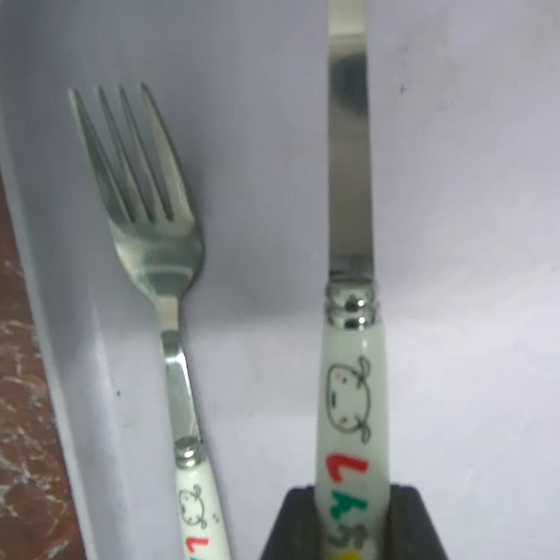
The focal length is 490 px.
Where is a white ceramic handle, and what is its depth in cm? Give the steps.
Location: (353, 411)
Edges: (316, 470), (387, 470)
Size in the image = 387 − 316 = 71 px
Real size ≈ 1.2 cm
Depth = focal length × real size / size in the image = 490 × 1.2 / 71 = 8.3 cm
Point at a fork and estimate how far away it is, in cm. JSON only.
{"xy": [155, 227], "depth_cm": 12.7}
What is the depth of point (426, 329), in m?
0.143
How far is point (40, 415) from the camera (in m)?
0.149
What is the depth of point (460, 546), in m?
0.165
